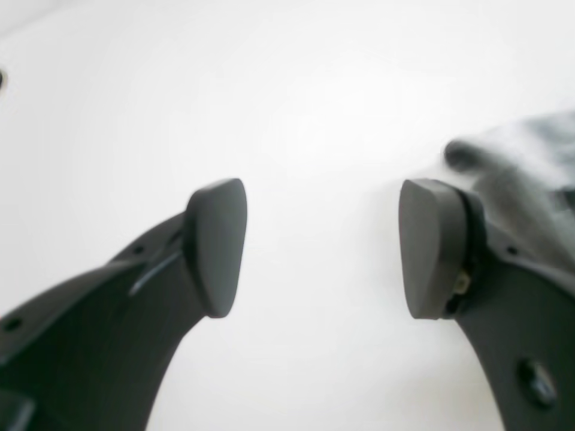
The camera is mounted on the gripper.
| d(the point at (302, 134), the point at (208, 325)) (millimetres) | 175 |
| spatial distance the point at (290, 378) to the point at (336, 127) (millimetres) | 205 |
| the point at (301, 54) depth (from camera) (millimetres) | 327 |
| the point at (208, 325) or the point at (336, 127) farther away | point at (336, 127) |
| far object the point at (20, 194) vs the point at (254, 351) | point at (20, 194) |
